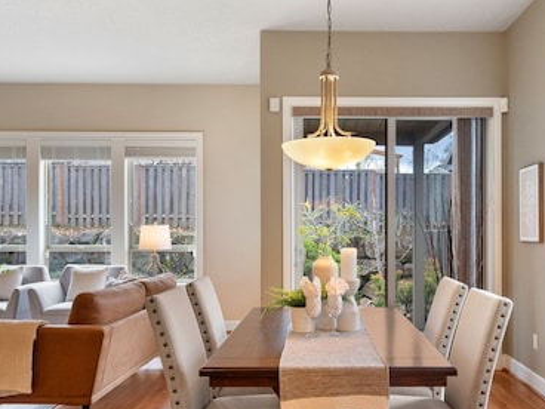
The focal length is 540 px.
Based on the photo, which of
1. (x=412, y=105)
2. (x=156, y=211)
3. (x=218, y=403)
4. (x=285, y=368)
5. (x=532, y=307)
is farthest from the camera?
(x=156, y=211)

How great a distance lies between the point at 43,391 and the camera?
3.28m

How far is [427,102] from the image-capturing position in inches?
185

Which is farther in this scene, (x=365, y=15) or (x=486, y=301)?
(x=365, y=15)

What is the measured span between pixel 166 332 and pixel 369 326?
3.21 ft

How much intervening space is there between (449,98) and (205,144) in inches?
125

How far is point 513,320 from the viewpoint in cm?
440

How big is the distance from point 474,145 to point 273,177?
182 cm

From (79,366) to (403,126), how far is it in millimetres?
3280

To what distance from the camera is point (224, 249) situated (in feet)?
21.8

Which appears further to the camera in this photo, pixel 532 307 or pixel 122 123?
pixel 122 123

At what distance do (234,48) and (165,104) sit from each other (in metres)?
1.73

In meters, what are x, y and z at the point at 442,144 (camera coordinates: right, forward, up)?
(1.55, 4.83, 0.55)

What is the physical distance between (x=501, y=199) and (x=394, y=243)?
1.01 meters

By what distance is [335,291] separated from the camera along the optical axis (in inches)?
89.8

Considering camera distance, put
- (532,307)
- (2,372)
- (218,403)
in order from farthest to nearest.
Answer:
(532,307) → (2,372) → (218,403)

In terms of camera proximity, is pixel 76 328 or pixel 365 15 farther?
pixel 365 15

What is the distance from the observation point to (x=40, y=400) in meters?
3.27

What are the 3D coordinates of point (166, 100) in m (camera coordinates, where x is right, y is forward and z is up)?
(-1.26, 6.85, 1.26)

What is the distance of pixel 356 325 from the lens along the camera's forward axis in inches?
91.8

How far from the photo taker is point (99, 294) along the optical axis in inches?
137

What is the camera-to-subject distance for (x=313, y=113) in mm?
4717

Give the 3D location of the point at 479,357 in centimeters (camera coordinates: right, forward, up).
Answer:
(78, 193, -58)
